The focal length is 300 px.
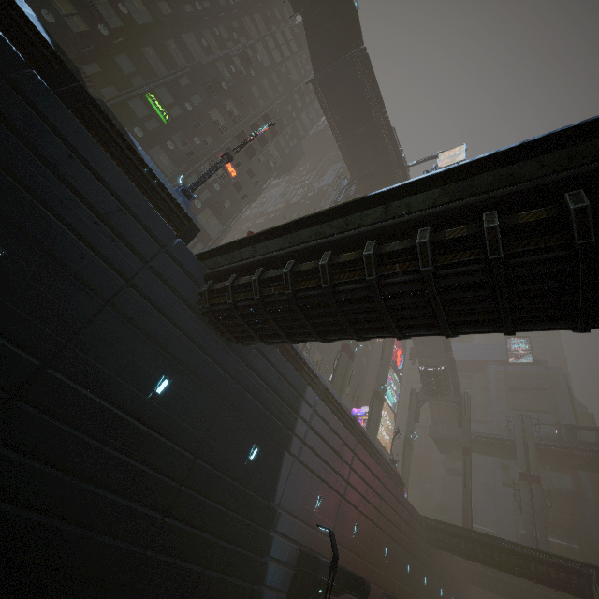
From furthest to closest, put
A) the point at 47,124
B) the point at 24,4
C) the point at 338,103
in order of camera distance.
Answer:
1. the point at 338,103
2. the point at 24,4
3. the point at 47,124

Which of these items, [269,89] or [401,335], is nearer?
[401,335]

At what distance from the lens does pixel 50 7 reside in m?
17.7

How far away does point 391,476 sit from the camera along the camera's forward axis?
26.8 metres

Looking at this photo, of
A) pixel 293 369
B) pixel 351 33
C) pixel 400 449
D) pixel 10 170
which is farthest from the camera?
pixel 400 449

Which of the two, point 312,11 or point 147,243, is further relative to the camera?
point 312,11

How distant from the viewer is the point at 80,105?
32.2 feet

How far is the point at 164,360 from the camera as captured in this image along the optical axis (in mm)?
10820

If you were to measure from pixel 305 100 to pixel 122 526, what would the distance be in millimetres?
47568

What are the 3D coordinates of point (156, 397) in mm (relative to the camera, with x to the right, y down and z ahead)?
(-4978, 3411, 10445)

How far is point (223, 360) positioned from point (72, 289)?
19.4 ft

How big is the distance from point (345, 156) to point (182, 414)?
1260 inches

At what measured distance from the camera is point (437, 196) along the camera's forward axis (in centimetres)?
742

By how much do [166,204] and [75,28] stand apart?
17127 millimetres

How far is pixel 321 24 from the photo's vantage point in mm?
27656

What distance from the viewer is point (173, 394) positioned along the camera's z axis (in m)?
11.0

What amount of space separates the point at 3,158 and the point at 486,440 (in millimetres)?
56955

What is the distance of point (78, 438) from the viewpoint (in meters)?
8.34

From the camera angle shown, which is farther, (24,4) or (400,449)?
(400,449)

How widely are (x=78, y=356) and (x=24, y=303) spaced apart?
1922 millimetres

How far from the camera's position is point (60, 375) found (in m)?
8.23

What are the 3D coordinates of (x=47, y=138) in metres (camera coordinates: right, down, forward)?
(-7.23, -4.63, 8.59)

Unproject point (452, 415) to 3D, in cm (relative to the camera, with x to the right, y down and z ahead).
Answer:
(2352, 1777, 4603)
